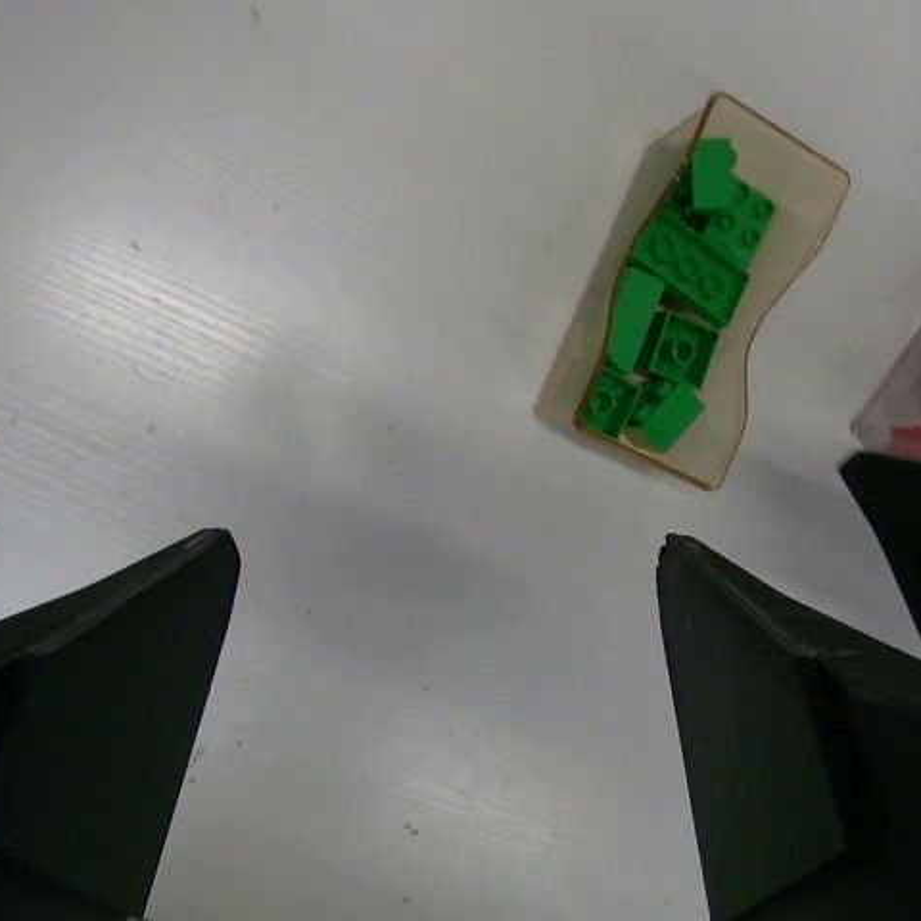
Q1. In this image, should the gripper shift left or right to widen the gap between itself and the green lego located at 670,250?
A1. left

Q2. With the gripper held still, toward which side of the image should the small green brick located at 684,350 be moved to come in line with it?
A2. left

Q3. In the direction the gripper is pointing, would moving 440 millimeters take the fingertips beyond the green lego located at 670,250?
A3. yes

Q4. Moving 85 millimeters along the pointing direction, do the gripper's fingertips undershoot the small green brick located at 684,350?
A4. yes

